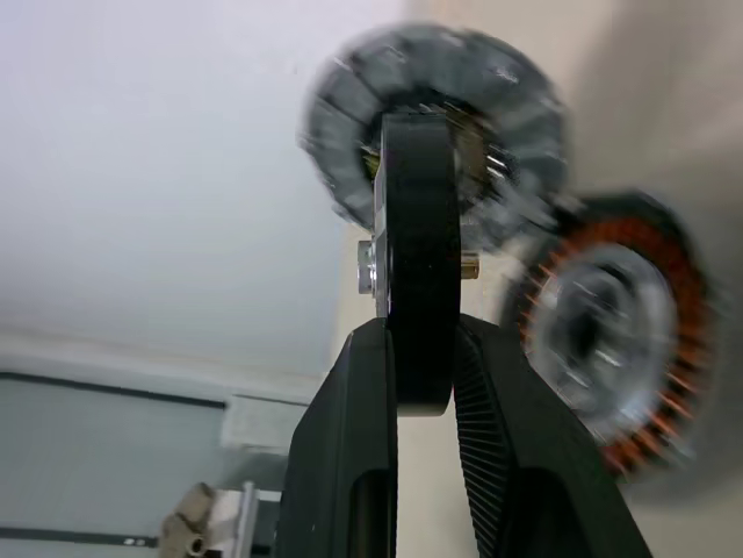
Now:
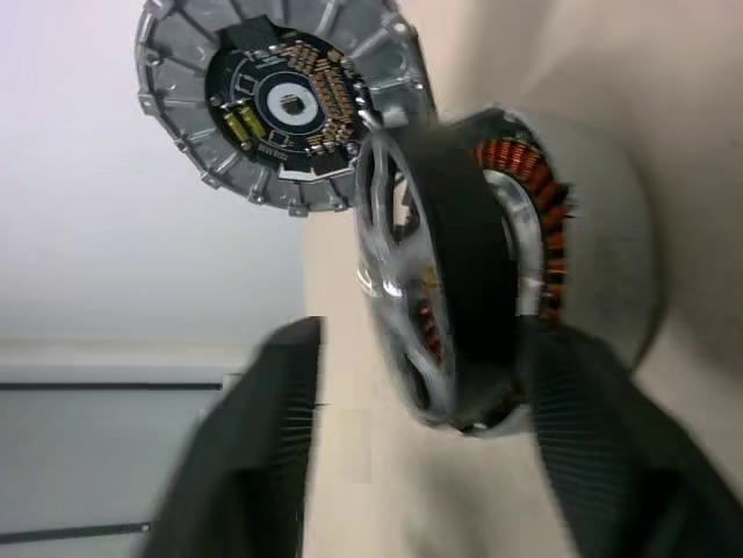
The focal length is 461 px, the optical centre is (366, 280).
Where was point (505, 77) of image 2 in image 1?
[624, 156]
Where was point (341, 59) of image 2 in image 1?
[485, 125]
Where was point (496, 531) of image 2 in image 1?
out of view
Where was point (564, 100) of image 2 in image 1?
[695, 187]
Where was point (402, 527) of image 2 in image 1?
out of view
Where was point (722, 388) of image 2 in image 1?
out of view
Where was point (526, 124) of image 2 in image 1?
[679, 210]
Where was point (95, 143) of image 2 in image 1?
[168, 161]
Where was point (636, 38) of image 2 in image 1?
out of view
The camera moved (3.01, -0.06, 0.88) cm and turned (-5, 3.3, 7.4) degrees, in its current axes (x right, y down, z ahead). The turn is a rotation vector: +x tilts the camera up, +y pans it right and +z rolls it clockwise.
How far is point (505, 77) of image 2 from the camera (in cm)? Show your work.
In image 1: (624, 156)
Lens distortion: small
Corrected for the turn = (624, 156) rotated by (5, -3.3, -7.4) degrees = (577, 85)
Parallax in x = 577 - 505 = 72 px
Pixels from centre = 577 - 366 = 211 px
Depth = (focal length × move right - pixels from centre × move ahead) / parallax = (461 × 3.01 - 211 × 0.88) / 72 = (1387.61 - 185.68) / 72 = 1201.93 / 72 = 16.7 cm
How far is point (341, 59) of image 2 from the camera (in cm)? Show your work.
In image 1: (485, 125)
Lens distortion: small
Corrected for the turn = (485, 125) rotated by (5, -3.3, -7.4) degrees = (437, 68)
Parallax in x = 437 - 341 = 96 px
Pixels from centre = 437 - 366 = 71 px
Depth = (focal length × move right - pixels from centre × move ahead) / parallax = (461 × 3.01 - 71 × 0.88) / 96 = (1387.61 - 62.48) / 96 = 1325.13 / 96 = 13.8 cm
